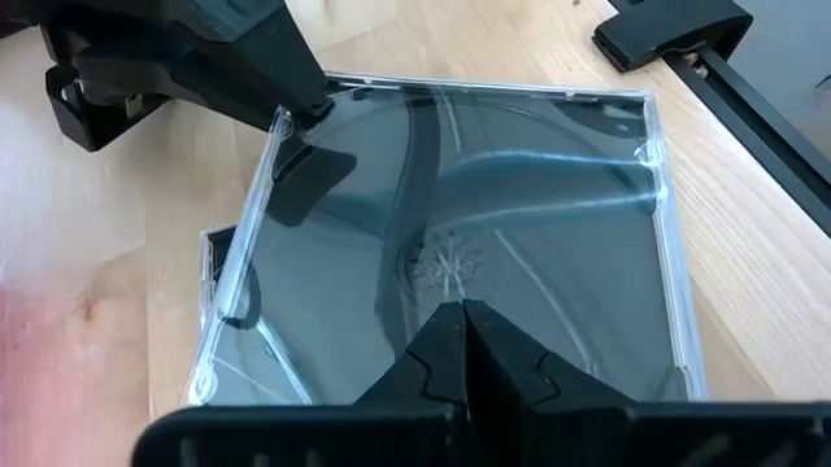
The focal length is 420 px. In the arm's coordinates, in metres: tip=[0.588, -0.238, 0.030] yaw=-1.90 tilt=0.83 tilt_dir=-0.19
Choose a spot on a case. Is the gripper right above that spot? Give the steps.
Case: at (462, 190)
Where the gripper would land: (462, 326)
Gap right in the picture ≈ 0.003 m
Gap up in the picture ≈ 0.044 m
Picture right, in the arm's axes = (cos(yaw), sin(yaw)) = (cos(-1.90), sin(-1.90)) = (-0.323, -0.946)
Picture up, in the arm's axes = (-sin(yaw), cos(yaw)) = (0.946, -0.323)
Move = gap right * picture right + gap up * picture up = 0.003 * (-0.323, -0.946) + 0.044 * (0.946, -0.323) = (0.041, -0.017) m
New position = tip + move = (0.588, -0.238) + (0.041, -0.017) = (0.629, -0.255) m
Distance to move = sqrt(0.041^2 + (-0.017)^2) = 0.044 m
Lined up (within 0.02 m)? 0.044 >= 0.02, so no
